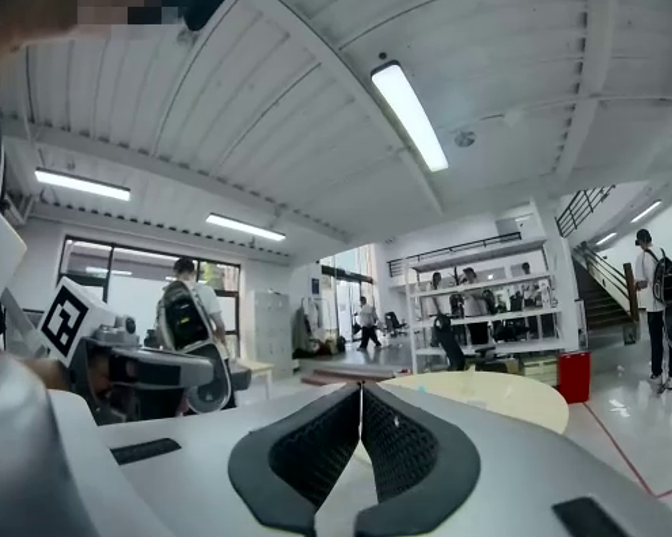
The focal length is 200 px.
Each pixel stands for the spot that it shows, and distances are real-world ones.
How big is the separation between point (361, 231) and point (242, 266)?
2740 mm

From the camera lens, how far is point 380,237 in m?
3.745

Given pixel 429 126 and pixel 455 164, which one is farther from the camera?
pixel 455 164

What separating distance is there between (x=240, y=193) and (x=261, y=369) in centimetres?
212.8

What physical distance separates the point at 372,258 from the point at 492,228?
4.620 metres

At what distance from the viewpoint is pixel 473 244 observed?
658.6 centimetres

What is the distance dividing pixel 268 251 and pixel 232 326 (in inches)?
74.15

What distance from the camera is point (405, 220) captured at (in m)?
3.446

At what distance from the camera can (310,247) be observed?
4838mm

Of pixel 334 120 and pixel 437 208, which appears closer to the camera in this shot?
pixel 334 120

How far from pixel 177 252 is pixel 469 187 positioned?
17.264 feet

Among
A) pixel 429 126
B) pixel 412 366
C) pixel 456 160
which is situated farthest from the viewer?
pixel 412 366

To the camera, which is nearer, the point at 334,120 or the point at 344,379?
the point at 334,120

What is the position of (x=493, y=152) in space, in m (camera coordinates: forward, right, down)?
(1.847, 1.792, -1.415)

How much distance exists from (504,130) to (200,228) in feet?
15.339

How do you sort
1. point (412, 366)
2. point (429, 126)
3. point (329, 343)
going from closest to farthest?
1. point (429, 126)
2. point (412, 366)
3. point (329, 343)

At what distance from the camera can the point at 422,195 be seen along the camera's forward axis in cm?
283.3

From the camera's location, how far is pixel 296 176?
243.1 cm

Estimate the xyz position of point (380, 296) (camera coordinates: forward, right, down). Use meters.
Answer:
(6.858, 1.531, 0.949)

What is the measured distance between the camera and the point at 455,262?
2.593 metres

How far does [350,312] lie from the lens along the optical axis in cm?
639.1

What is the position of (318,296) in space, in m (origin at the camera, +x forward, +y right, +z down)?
(5.722, -0.500, 0.775)

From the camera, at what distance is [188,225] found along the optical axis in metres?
3.322
